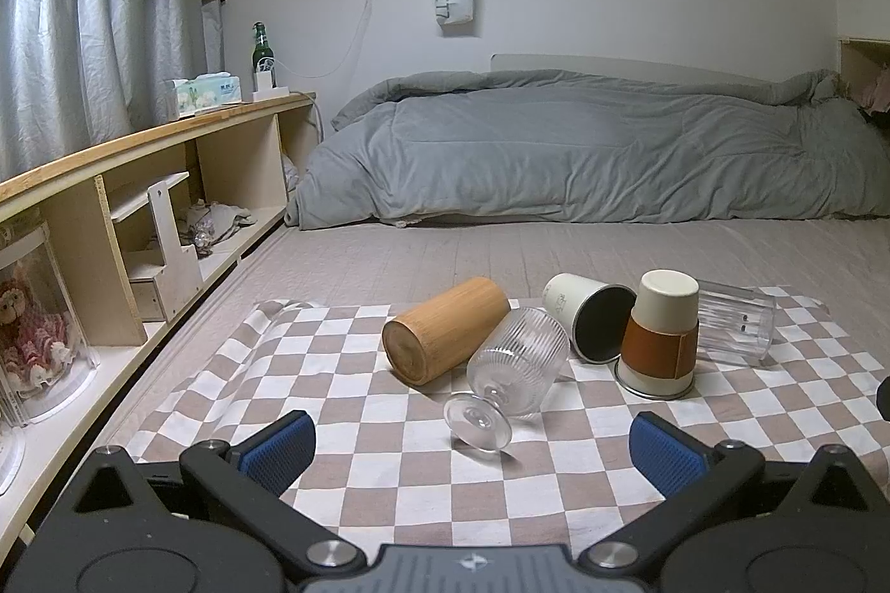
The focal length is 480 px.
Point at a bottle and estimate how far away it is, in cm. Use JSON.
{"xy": [263, 56], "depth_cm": 124.0}
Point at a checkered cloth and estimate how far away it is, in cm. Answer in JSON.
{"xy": [359, 451], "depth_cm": 37.9}
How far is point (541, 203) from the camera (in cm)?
112.3
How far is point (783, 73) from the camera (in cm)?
134.4
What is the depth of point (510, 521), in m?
0.31
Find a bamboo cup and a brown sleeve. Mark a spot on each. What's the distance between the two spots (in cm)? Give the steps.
Bamboo cup: pixel (443, 328), depth ~ 44.9 cm
Brown sleeve: pixel (662, 343), depth ~ 40.8 cm
Offset in the image plane ~ 19.9 cm
Depth offset = 44.9 - 40.8 = 4.1 cm
Straight-line distance = sqrt(offset in the image plane**2 + depth offset**2) = sqrt(19.9**2 + 4.1**2) = 20.3 cm
